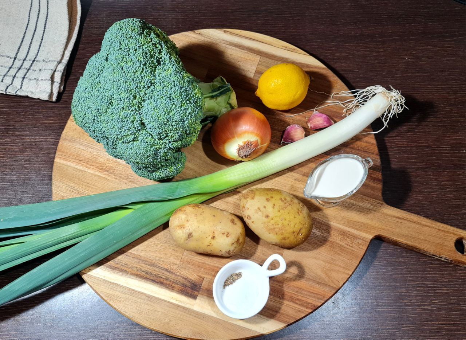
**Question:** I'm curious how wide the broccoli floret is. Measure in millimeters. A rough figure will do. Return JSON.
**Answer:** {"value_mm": 171}

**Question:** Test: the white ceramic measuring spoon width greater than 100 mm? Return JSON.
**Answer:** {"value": false}

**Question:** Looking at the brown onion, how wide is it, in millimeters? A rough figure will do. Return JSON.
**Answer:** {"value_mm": 77}

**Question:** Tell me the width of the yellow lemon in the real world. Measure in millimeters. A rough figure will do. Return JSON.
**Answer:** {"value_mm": 60}

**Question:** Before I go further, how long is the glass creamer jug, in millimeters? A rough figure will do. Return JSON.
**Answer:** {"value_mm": 99}

